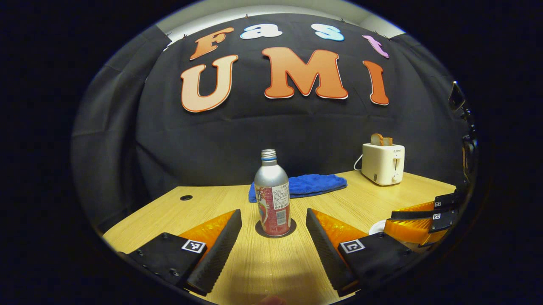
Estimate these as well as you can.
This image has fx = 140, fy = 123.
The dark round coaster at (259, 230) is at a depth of 25.0 cm.
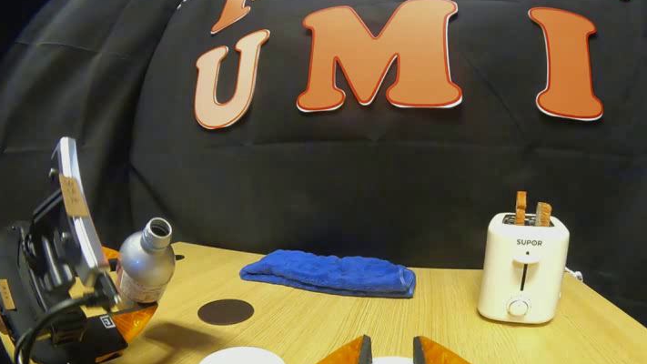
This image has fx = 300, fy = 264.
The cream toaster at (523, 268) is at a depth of 29.9 cm.
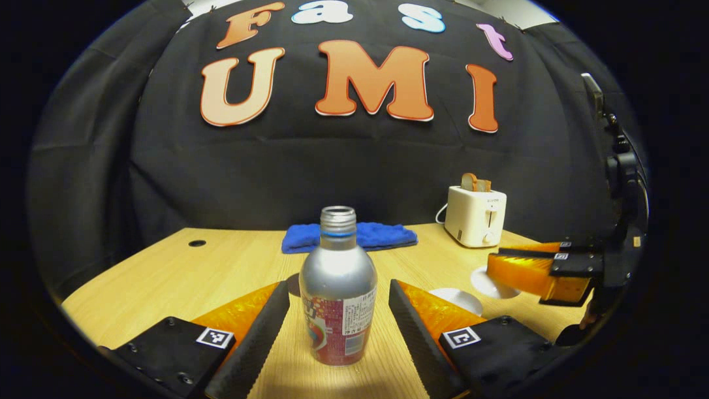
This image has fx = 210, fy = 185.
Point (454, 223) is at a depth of 57.8 cm.
